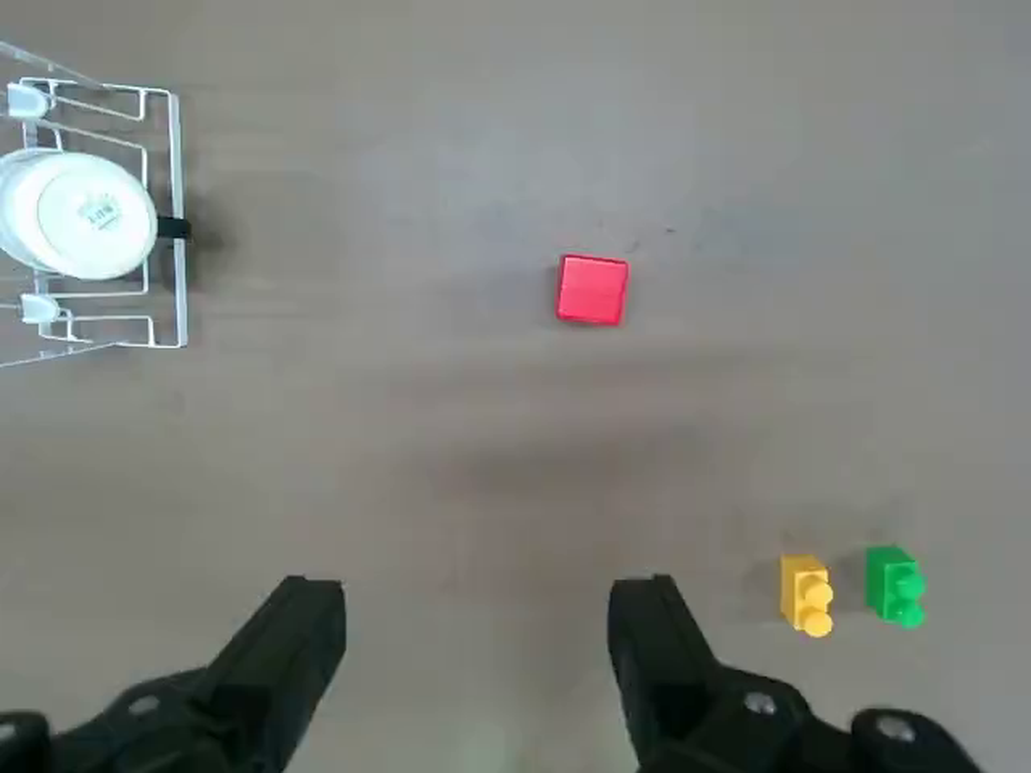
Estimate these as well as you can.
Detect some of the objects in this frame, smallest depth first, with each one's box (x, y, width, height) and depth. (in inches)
- red cube: [556, 254, 74, 71], 19.6 in
- white wire rack: [0, 42, 188, 325], 21.8 in
- green toy brick: [867, 546, 59, 82], 23.0 in
- yellow toy brick: [781, 556, 52, 82], 23.3 in

